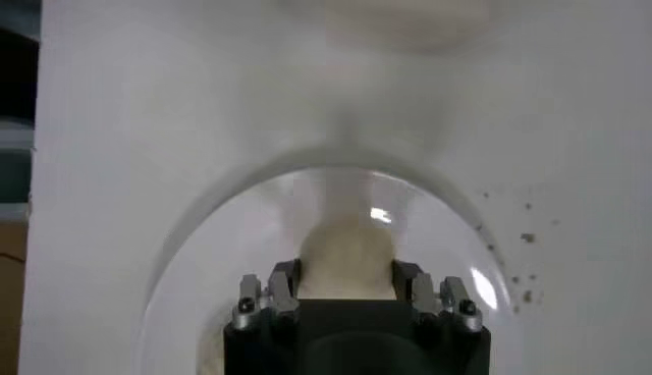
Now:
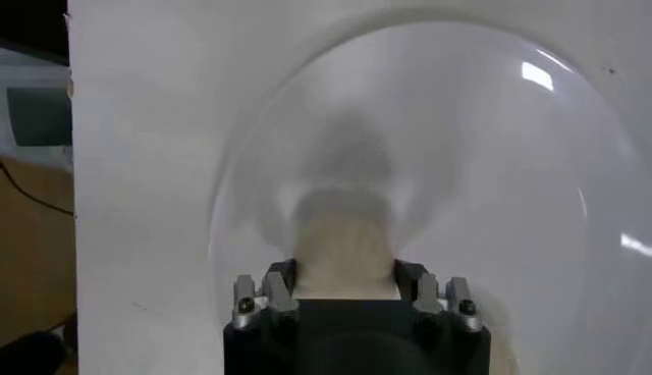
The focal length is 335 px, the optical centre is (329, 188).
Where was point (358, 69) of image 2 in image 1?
[270, 201]
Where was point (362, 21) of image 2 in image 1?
[278, 160]
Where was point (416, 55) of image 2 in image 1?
[316, 191]
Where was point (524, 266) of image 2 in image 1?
hidden
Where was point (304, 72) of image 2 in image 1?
[226, 204]
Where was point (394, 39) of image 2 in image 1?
[299, 179]
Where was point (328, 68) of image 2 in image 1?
[246, 201]
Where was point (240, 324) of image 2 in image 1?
on the gripper
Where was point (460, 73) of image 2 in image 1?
[352, 204]
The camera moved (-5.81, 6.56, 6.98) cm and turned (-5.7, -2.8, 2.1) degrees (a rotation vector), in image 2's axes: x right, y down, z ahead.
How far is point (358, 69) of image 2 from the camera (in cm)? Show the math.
Match in image 1: (270, 201)
Lens distortion: small
Without the rotation = (270, 201) rotated by (5.7, 2.8, -2.1) degrees = (287, 170)
Shift in y = 170 - 69 = 101 px
Pixels from centre = 170 - 188 = -18 px
Depth = (focal length × move down - pixels from centre × move ahead) / shift = (335 × 6.56 - (-18) × 6.98) / 101 = (2197.6 - (-125.64)) / 101 = 2323.24 / 101 = 23.0 cm
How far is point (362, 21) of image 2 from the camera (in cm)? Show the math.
Match in image 1: (278, 160)
Lens distortion: small
Without the rotation = (278, 160) rotated by (5.7, 2.8, -2.1) degrees = (292, 128)
Shift in y = 128 - 21 = 107 px
Pixels from centre = 128 - 188 = -60 px
Depth = (focal length × move down - pixels from centre × move ahead) / shift = (335 × 6.56 - (-60) × 6.98) / 107 = (2197.6 - (-418.8)) / 107 = 2616.4 / 107 = 24.5 cm
